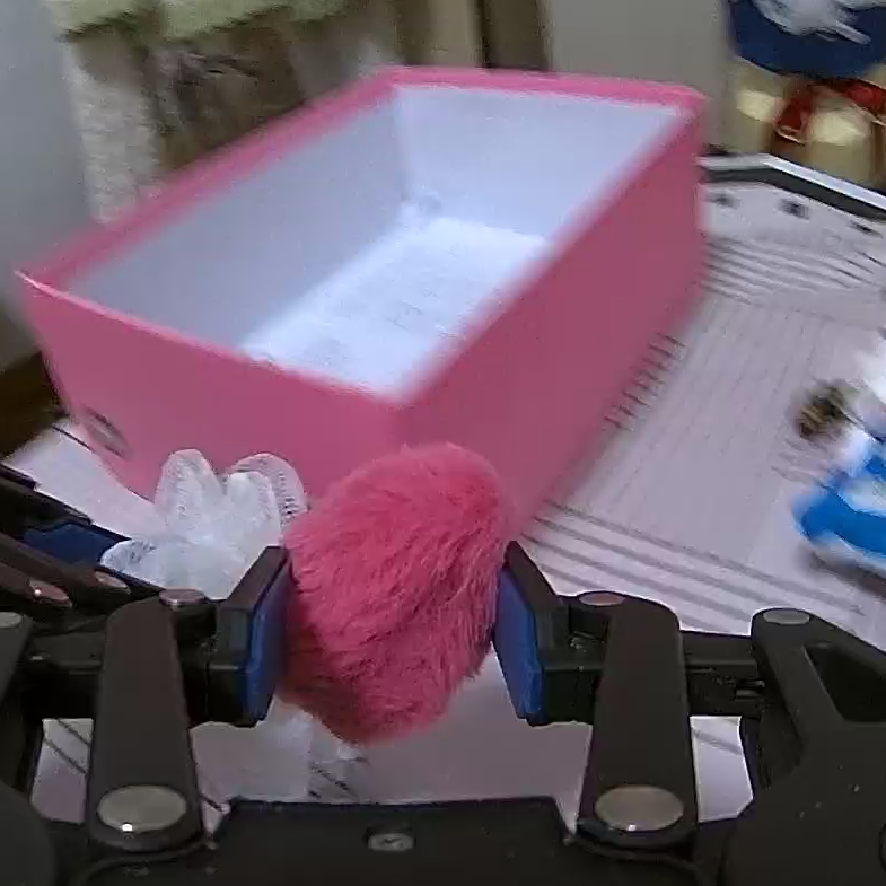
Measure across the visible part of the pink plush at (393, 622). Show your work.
True size ≈ 4.6 cm
Opposite edges: (390, 737), (399, 453)
Size in the image = √((399 − 390)² + (737 − 453)²) = 284 px
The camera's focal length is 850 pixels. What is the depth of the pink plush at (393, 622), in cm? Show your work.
Distance from the camera = focal length × true size / size in the image = 850 × 4.6 / 284 = 13.8 cm
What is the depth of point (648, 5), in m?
1.008
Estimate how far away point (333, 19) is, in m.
1.278
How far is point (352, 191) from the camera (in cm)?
50.9
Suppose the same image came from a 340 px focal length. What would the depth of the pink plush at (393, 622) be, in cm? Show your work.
Distance from the camera = focal length × true size / size in the image = 340 × 4.6 / 284 = 5.5 cm
